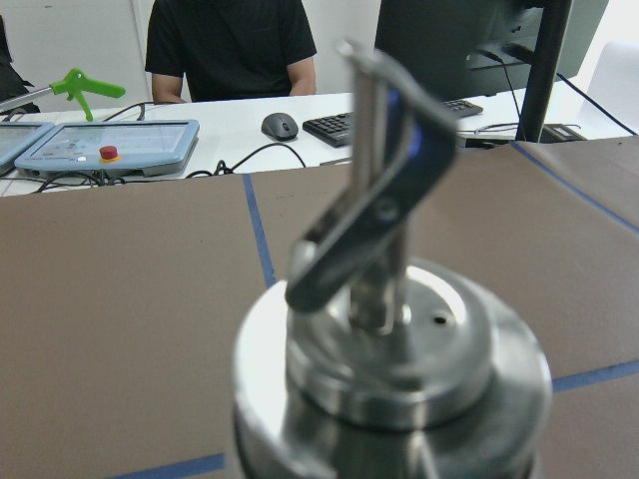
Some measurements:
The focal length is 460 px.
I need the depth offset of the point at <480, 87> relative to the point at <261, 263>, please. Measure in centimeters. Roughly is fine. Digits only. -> 37
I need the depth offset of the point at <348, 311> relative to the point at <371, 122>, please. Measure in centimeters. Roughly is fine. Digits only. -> 4
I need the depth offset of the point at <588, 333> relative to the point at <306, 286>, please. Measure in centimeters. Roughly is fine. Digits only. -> 24
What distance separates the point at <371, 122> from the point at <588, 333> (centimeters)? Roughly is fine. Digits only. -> 34
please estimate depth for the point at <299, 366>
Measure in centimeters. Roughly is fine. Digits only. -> 14
